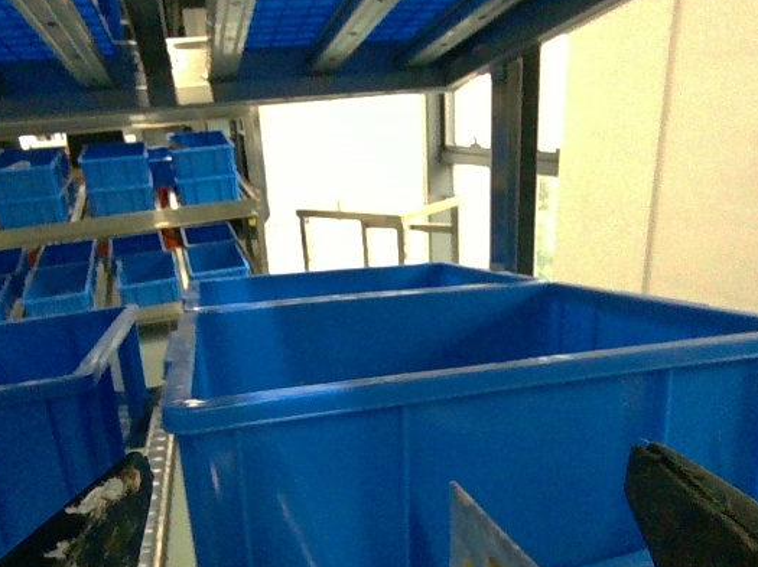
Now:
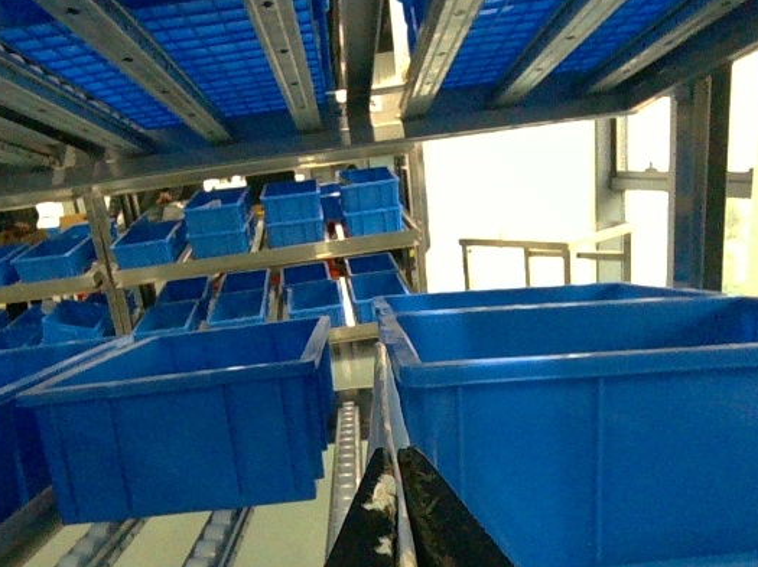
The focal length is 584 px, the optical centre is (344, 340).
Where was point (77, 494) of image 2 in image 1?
out of view
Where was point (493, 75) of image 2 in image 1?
[309, 37]
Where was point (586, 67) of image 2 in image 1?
[404, 37]
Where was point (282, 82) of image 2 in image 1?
[34, 22]
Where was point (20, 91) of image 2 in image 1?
out of view
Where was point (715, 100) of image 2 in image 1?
[528, 81]
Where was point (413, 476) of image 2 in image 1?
on the gripper
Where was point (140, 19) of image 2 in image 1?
out of view
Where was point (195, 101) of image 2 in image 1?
out of view
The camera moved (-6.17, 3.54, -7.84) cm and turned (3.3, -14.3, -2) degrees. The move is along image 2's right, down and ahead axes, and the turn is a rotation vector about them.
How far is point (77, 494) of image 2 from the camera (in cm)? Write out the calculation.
Same point in image 1: out of view, so can't triangulate
Estimated depth ≈ 67.6 cm
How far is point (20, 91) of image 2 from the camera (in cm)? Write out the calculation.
Same point in image 1: out of view, so can't triangulate
Estimated depth ≈ 60.0 cm
